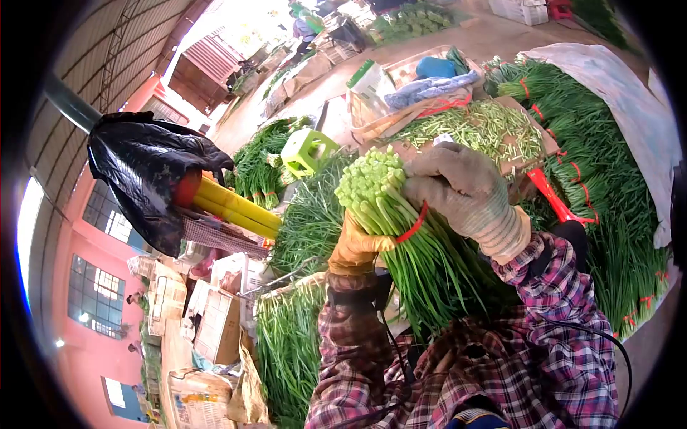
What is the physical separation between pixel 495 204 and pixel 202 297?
1.265 metres

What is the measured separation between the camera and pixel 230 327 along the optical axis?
0.829 meters

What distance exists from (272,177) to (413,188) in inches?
65.55

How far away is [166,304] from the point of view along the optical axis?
4.295ft

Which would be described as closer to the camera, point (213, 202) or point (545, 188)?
point (545, 188)

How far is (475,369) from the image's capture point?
239 mm

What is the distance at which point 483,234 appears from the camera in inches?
6.73

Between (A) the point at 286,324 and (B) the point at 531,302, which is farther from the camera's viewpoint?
(A) the point at 286,324

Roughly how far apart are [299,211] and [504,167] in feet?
3.073

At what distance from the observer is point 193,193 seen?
0.726 m

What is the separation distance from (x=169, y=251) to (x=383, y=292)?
934 mm

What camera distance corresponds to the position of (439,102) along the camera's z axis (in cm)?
74.2

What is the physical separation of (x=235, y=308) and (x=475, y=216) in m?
1.082

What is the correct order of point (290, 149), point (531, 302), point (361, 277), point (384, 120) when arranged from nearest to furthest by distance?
point (531, 302) < point (361, 277) < point (384, 120) < point (290, 149)

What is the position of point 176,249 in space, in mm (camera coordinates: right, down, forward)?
(-764, 139, 712)

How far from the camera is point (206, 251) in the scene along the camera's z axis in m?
1.907

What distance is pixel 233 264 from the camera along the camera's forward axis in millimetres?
1240

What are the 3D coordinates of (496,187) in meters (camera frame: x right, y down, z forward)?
(0.115, -0.024, 0.150)

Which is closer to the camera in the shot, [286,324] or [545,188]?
[545,188]

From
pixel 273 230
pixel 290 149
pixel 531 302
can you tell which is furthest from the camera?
pixel 290 149

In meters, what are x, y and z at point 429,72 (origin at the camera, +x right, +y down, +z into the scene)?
(0.386, -0.736, 0.897)

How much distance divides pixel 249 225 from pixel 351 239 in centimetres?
96.8

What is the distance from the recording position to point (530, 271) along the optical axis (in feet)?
0.535
